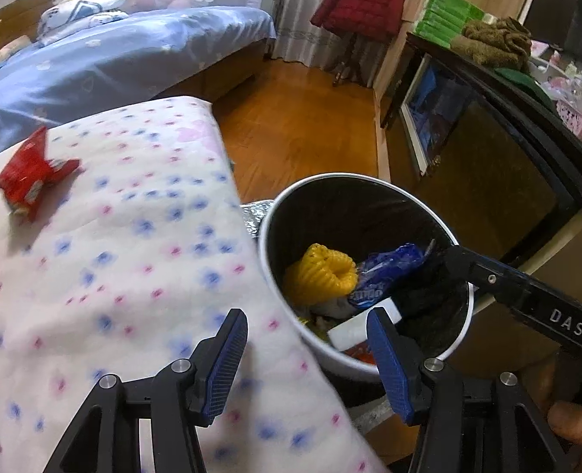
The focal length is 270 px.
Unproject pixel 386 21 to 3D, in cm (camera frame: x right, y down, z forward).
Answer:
(69.2, -164.3, 148.3)

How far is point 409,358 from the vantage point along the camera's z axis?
7.8 centimetres

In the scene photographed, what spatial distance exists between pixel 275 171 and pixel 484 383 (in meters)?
1.052

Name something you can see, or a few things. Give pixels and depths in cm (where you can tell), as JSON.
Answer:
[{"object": "dark cabinet", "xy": [498, 166], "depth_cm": 34.8}, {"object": "red coat", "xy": [359, 1]}, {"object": "round bin", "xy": [346, 177], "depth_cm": 27.5}, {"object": "yellow foam net", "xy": [319, 275]}, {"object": "red wrapper", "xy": [29, 175]}, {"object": "blue bed", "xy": [109, 58], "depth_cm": 44.6}]

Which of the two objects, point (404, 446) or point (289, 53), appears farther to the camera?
point (289, 53)

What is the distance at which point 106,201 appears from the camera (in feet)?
0.600

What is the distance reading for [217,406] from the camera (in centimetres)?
7.3

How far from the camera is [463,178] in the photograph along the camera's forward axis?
45.8cm

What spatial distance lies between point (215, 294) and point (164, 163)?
0.139 metres

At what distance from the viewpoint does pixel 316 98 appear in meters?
1.671

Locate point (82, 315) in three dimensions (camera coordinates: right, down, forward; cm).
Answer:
(-12.9, 4.7, 12.6)

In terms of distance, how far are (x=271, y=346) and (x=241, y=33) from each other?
1.404 metres

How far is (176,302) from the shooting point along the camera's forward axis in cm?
14.8

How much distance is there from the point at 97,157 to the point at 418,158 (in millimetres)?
834

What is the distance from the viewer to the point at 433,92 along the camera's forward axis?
0.779 meters

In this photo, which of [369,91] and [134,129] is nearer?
[134,129]

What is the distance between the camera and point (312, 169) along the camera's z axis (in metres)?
1.119

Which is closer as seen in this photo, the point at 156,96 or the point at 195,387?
the point at 195,387
